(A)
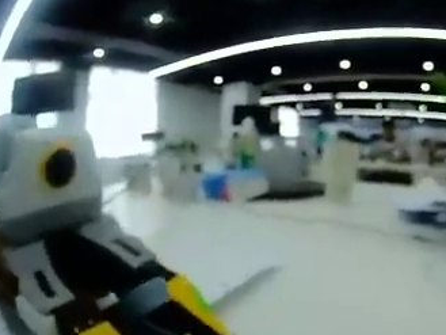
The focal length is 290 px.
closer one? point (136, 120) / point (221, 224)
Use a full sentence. Weighing point (136, 120) against point (221, 224) for camera distance, the nearer is point (221, 224).
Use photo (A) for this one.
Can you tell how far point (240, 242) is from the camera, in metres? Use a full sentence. Point (240, 242) is at a depth of 0.35 meters.
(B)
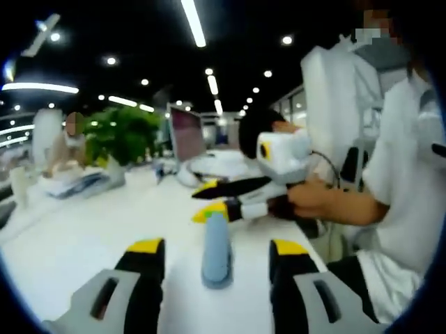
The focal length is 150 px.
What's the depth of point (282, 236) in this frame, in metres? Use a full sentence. Point (282, 236) is at a depth of 0.18 meters.
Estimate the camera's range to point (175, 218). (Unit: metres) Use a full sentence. The depth of point (175, 218) is 0.23 meters.
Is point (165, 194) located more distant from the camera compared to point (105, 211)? yes
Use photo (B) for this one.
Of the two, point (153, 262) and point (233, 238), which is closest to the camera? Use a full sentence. In the depth comparison of point (153, 262) and point (233, 238), the closer one is point (153, 262).
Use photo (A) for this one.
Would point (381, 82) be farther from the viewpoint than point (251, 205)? yes
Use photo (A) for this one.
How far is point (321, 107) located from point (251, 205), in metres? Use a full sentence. Measured in 3D, the distance from point (321, 107) to point (251, 205) is 4.76 meters.
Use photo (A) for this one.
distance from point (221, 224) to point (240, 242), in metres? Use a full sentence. The Euclidean distance from point (221, 224) to point (240, 242) measures 0.09 meters.
